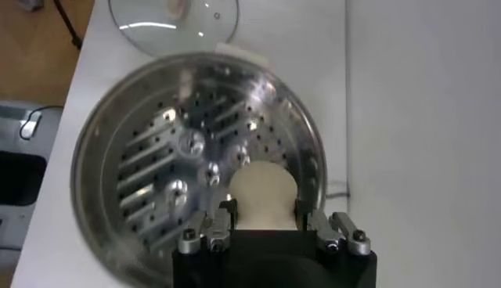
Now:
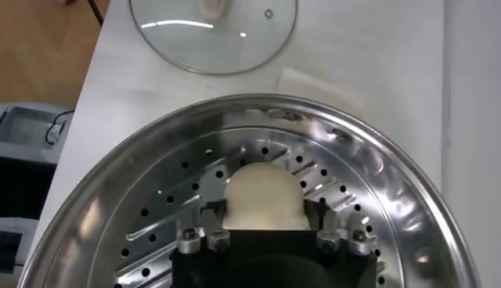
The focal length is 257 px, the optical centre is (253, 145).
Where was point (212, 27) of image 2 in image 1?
[175, 27]
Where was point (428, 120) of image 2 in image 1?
[337, 90]
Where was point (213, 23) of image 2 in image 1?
[175, 23]
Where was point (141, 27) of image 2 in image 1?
[119, 27]
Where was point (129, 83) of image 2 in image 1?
[112, 67]
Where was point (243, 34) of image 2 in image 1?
[200, 34]
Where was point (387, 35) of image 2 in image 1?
[305, 31]
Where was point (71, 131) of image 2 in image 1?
[68, 103]
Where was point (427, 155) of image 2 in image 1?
[337, 115]
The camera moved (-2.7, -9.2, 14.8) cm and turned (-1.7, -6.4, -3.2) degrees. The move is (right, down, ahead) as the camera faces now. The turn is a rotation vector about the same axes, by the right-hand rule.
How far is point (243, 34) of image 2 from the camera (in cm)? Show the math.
In image 1: (200, 34)
Lens distortion: small
Without the rotation = (200, 34) rotated by (1.7, 6.4, 3.2) degrees = (235, 25)
Disparity in y = 25 - 34 = -9 px, too small to triangulate
Estimated depth ≈ 42.3 cm
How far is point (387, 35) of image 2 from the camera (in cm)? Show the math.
In image 1: (305, 31)
Lens distortion: small
Without the rotation = (305, 31) rotated by (1.7, 6.4, 3.2) degrees = (344, 22)
Disparity in x = 344 - 387 = -43 px
Pixels from centre = 344 - 253 = 91 px
Depth = (focal length × move right - pixels from centre × move ahead) / disparity = (257 × (-2.7) - 91 × 14.8) / (-43) = (-693.9 - 1346.8) / (-43) = -2040.7 / (-43) = 47.5 cm
